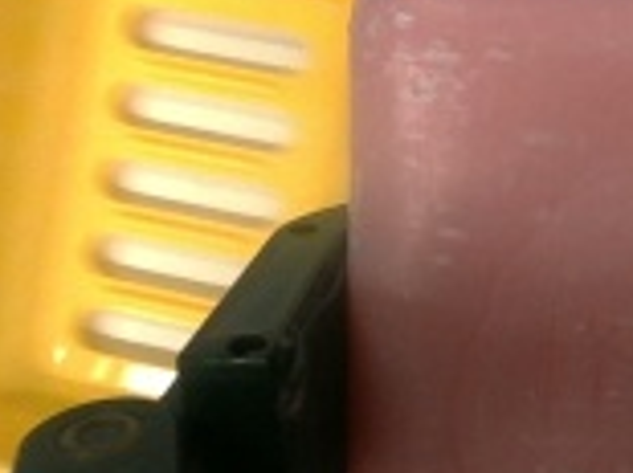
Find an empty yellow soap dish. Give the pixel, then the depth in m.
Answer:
(42, 152), 0.213 m

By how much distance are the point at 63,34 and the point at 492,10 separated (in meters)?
0.164

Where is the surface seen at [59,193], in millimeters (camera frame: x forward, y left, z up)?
(215, 55, 10)

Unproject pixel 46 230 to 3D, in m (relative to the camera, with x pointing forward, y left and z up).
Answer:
(0.216, 0.058, 0.001)

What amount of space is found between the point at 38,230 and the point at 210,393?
156 mm

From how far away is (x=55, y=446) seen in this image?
0.069 metres

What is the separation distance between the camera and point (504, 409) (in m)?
0.069

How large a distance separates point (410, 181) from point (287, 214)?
138 mm

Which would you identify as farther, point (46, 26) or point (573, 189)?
point (46, 26)

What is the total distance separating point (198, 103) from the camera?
0.209 m

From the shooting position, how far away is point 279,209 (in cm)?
20.5

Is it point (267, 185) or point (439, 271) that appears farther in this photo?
point (267, 185)

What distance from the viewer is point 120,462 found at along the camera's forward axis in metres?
0.066

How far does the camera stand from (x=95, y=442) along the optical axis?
6.8 cm

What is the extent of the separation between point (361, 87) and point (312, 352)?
0.022 meters

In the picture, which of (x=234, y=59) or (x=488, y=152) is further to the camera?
(x=234, y=59)

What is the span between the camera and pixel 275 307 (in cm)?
7.5

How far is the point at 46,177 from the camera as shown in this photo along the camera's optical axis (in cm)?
21.4
